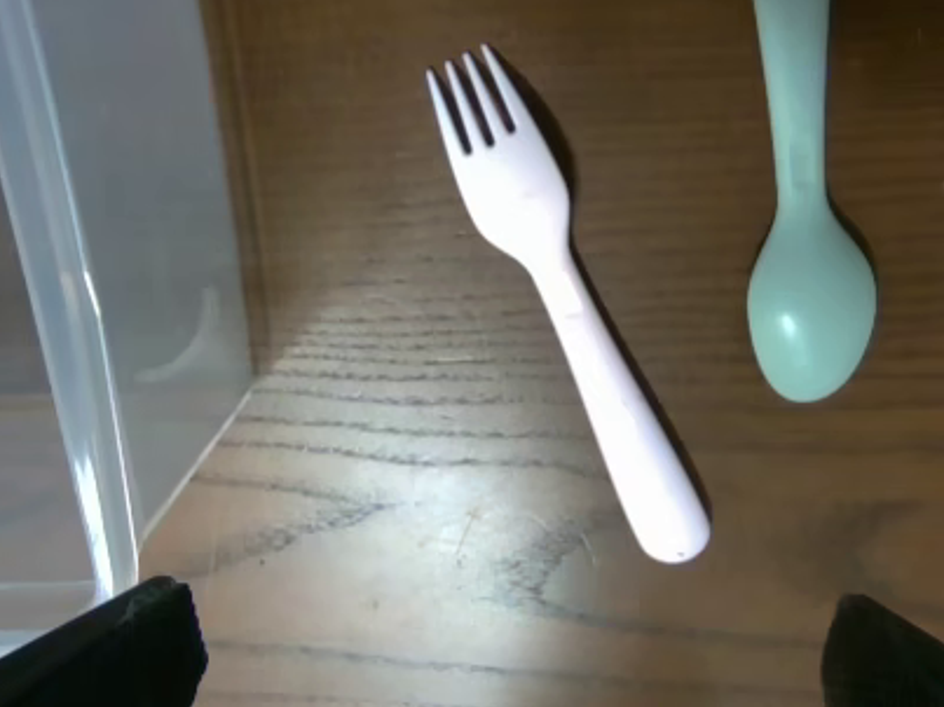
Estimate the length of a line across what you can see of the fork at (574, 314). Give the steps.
Real size ~ 15.7 cm
Opposite edges: (448, 61), (695, 555)
Apparent size = sqrt((695 - 448)**2 + (555 - 61)**2) = 552 px
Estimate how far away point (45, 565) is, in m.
0.25
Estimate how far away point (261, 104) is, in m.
0.20
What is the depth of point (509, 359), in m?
0.22
